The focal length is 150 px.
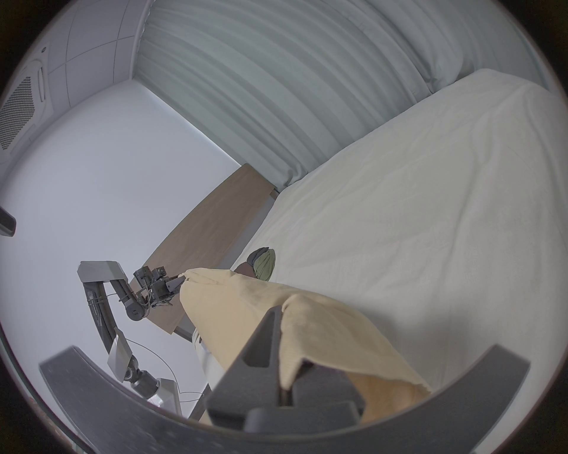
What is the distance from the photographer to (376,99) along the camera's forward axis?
2.286 ft

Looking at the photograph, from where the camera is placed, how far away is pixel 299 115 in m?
0.96

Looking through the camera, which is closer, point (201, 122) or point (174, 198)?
point (174, 198)

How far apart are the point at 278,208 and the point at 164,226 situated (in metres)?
0.87

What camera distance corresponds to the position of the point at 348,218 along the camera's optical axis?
43.7 centimetres

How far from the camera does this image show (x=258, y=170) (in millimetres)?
1418

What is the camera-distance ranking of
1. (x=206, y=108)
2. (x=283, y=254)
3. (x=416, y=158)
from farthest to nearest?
(x=206, y=108) → (x=283, y=254) → (x=416, y=158)

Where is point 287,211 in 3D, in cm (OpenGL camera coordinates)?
(2.4, 9.8, -94.2)

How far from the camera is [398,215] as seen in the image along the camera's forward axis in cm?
29.4

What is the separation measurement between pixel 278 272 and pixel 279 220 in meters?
0.44

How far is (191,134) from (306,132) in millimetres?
1147

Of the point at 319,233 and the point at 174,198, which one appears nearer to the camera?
the point at 319,233

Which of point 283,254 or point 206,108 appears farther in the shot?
point 206,108

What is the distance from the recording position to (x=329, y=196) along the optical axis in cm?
64.1

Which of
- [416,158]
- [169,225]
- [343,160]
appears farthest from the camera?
[169,225]

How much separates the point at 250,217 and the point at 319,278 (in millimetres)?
1020

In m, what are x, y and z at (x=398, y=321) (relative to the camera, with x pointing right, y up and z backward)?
(0.167, -0.137, -0.168)

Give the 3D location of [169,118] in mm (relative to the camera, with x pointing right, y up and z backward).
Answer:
(-1189, 1132, -1146)

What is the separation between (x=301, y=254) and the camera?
50.8cm

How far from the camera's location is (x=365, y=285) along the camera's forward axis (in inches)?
10.10

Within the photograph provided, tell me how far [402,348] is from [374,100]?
3.920 ft

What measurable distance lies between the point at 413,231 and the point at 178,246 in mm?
1171

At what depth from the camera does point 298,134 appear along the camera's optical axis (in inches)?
43.17
